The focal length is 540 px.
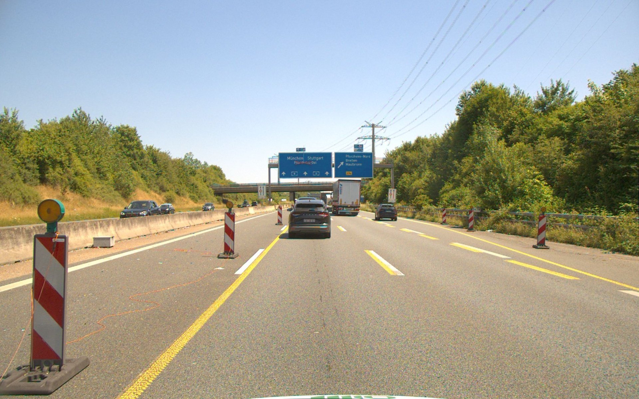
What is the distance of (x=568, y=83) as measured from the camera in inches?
1807

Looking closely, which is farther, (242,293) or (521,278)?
(521,278)

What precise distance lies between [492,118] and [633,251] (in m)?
41.7

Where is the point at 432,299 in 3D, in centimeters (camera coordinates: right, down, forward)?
(171, 156, 855)

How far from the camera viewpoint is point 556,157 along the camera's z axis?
113 feet

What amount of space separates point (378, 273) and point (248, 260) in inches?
152

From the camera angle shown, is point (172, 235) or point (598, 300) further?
point (172, 235)

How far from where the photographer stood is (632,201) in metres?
24.0

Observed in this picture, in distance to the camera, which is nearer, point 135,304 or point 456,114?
point 135,304

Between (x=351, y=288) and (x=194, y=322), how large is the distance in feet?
11.2

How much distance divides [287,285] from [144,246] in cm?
946

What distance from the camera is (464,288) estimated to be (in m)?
9.84

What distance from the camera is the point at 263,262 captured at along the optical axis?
13466mm

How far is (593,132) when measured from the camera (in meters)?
28.9

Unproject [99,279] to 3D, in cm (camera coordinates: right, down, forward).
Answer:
(-426, 151, 1016)

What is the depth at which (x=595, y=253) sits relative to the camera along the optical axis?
1764cm

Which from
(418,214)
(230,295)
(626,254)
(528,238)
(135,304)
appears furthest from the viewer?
(418,214)

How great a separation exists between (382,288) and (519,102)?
5006 cm

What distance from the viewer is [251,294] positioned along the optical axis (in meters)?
8.90

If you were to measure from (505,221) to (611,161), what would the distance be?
618 cm

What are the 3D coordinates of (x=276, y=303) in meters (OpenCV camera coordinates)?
(-0.73, 1.54, 8.08)

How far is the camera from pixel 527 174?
3098 cm

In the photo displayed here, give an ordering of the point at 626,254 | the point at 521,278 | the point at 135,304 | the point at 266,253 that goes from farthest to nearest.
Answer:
the point at 626,254 → the point at 266,253 → the point at 521,278 → the point at 135,304
